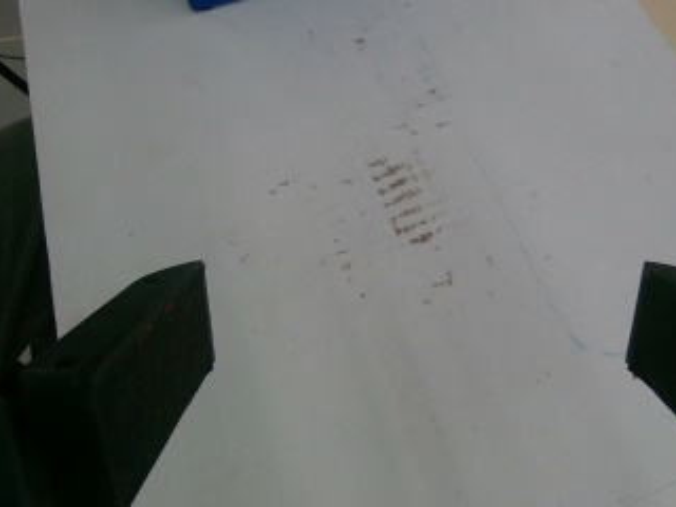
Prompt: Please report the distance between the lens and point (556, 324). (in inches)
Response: about 11.1 inches

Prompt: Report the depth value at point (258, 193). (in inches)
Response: about 12.9 inches

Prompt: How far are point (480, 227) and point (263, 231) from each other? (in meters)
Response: about 0.149 meters

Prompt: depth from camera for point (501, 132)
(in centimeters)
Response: about 33.7 centimeters

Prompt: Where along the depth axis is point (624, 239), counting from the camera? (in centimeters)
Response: about 30.1 centimeters

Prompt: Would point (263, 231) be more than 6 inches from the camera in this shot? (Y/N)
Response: Y

